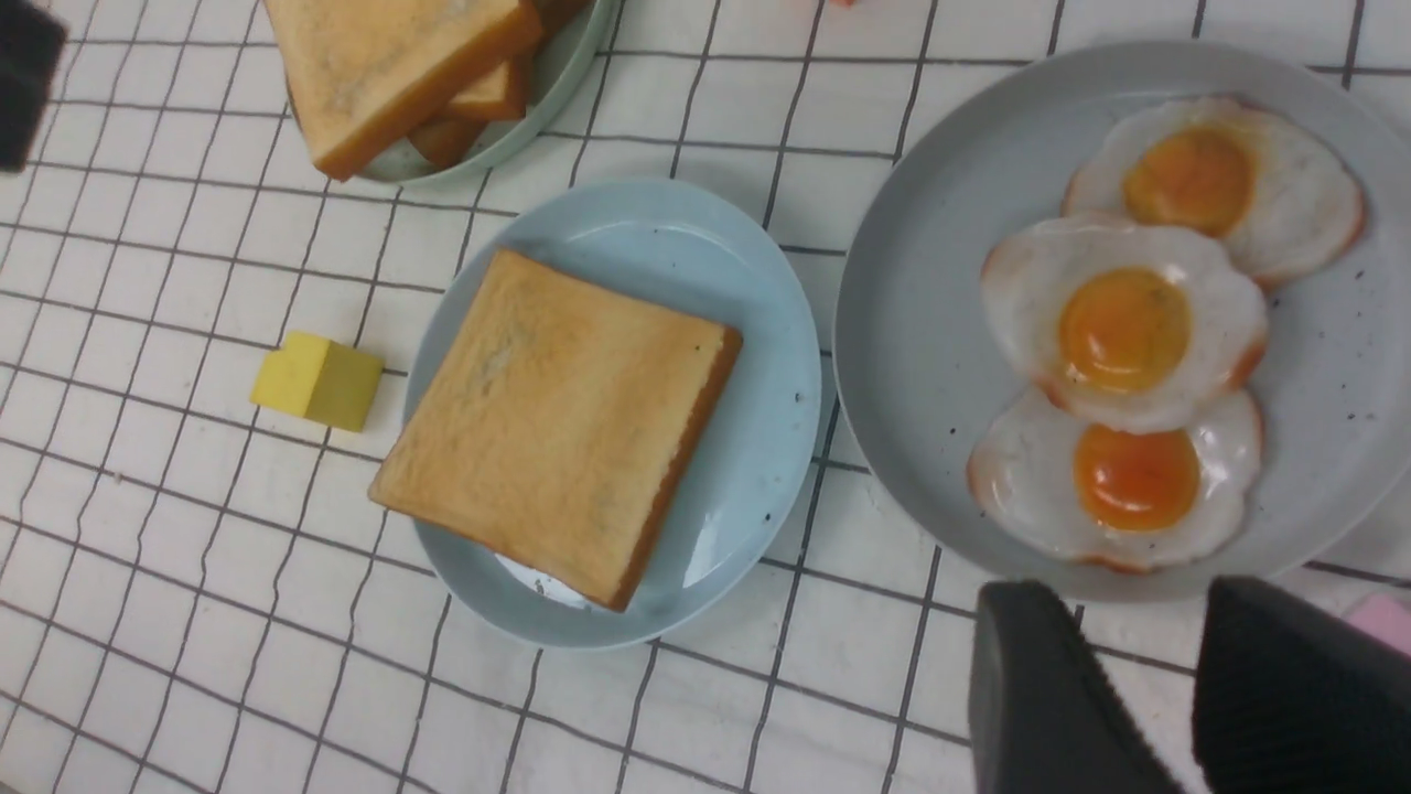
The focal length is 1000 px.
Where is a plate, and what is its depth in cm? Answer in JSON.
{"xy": [928, 384], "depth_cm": 36.4}
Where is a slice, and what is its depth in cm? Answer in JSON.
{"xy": [546, 444], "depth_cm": 39.5}
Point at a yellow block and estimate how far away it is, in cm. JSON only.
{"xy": [315, 382], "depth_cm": 44.2}
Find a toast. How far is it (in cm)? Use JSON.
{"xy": [379, 64], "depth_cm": 43.6}
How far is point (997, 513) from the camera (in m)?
0.340
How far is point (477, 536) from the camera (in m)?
0.394
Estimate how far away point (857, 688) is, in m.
0.350
